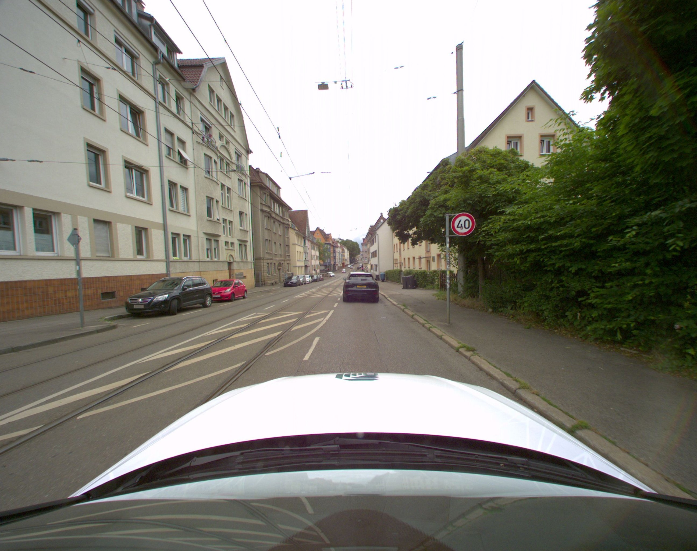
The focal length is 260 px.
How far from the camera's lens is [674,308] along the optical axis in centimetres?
359

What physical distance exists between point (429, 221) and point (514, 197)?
7.31 ft

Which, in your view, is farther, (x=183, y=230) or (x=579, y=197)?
(x=183, y=230)

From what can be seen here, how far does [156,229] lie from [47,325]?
8411mm

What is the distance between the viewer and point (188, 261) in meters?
18.5

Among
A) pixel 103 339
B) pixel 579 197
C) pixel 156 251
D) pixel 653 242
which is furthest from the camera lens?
pixel 156 251

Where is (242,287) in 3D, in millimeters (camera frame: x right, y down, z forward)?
(-7928, 980, 18685)

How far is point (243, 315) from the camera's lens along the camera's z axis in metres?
10.3

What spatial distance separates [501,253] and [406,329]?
3.02 meters

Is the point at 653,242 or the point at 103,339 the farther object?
the point at 103,339

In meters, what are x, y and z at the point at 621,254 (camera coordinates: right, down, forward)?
(3.99, -0.29, 3.88)

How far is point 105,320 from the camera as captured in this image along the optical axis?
30.8ft

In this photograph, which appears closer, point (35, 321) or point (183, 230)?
point (35, 321)

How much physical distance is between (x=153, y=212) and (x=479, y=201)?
1735 centimetres

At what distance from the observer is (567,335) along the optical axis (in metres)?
5.28

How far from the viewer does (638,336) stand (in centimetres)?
394

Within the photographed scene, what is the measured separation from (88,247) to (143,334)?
752cm

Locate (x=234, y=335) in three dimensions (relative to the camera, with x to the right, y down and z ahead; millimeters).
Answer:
(-3078, 1586, 6763)

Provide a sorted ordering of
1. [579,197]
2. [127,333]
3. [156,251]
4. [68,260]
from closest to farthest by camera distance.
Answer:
[579,197], [127,333], [68,260], [156,251]

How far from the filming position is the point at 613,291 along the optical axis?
13.7 ft

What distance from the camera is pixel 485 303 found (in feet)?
28.2

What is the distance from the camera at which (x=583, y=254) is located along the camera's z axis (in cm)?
491

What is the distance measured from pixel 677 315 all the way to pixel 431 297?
9.76 meters
